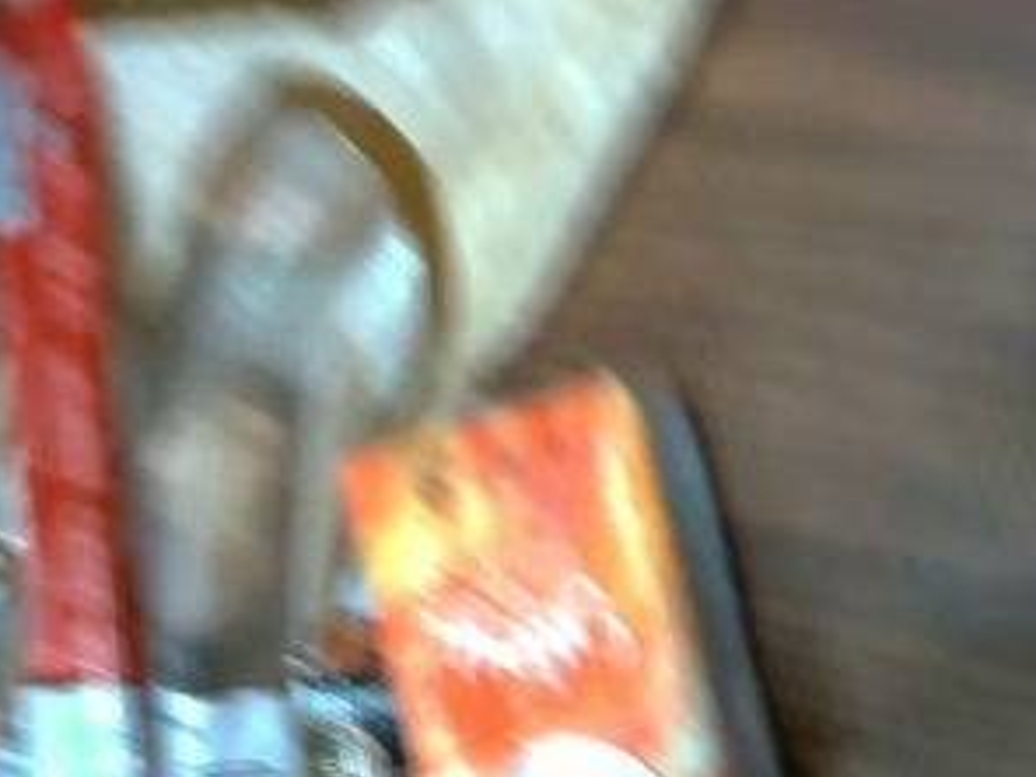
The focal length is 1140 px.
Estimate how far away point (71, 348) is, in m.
0.190
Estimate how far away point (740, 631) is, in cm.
17.7
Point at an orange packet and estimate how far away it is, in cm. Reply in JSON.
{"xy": [544, 617], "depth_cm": 16.1}
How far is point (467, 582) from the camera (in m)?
0.167
